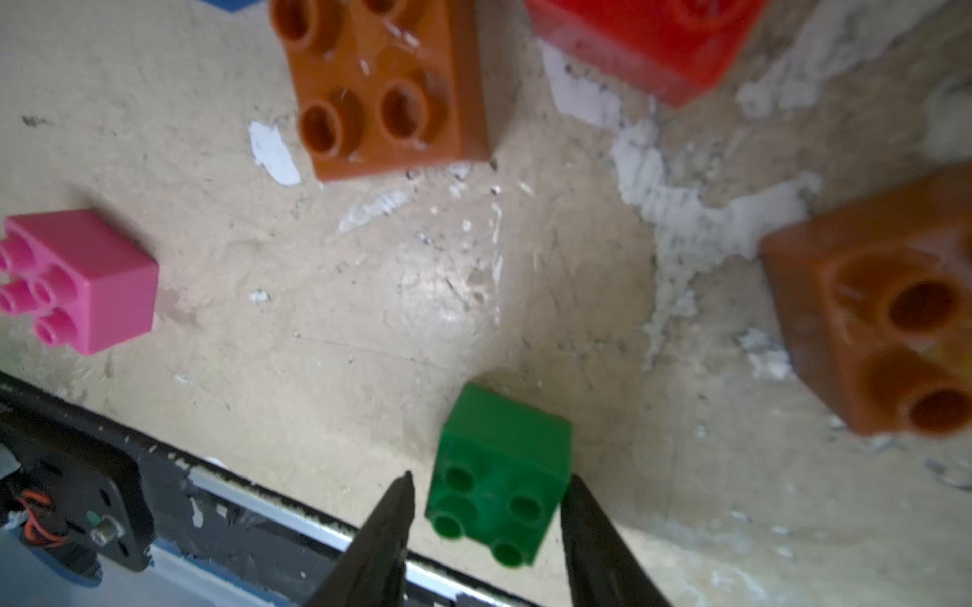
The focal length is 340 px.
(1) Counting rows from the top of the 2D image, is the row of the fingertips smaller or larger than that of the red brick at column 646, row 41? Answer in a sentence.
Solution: The row number is larger for the fingertips.
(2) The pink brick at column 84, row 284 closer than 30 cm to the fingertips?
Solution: yes
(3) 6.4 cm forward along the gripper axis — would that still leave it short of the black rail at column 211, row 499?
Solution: no
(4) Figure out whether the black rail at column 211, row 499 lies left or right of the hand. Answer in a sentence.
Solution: With the gripper as reference, the black rail at column 211, row 499 sits to the left.
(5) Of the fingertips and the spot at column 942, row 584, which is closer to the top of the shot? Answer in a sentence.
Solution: The fingertips are closer to the top edge than the spot at column 942, row 584.
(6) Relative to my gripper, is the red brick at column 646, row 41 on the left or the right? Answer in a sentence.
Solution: The red brick at column 646, row 41 is positioned to the gripper's right.
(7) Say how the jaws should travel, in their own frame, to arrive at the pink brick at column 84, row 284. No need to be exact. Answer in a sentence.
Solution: The fingertips will meet the pink brick at column 84, row 284 after a gripper-frame move of 12 cm to the left, 5 cm up and 3 cm forward.
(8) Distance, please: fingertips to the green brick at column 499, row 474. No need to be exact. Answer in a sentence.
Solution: Measured from the fingertips, the green brick at column 499, row 474 is 2 cm away.
